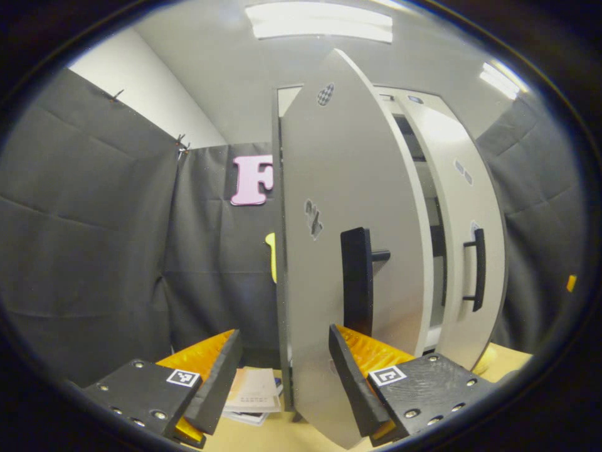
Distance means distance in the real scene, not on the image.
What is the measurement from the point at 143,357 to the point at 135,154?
1.150 meters

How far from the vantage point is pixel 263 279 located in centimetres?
88.3

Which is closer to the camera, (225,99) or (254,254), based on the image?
(254,254)

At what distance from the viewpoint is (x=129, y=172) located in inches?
26.67

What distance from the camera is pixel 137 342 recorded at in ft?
1.657

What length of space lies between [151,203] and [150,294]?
1.710ft

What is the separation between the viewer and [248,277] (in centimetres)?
87.7

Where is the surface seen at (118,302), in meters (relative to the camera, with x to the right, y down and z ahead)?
(-0.728, 0.357, 0.501)

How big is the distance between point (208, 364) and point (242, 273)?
84.4 cm

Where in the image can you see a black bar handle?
(357,282)

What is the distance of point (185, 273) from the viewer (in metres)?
0.831

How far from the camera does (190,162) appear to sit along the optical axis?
1048 mm

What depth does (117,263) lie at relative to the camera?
55.4 cm

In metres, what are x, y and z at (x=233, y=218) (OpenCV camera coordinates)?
(-0.328, -0.041, 0.940)

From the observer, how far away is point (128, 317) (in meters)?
0.522

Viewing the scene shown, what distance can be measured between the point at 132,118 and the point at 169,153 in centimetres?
38.9

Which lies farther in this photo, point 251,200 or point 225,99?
point 225,99
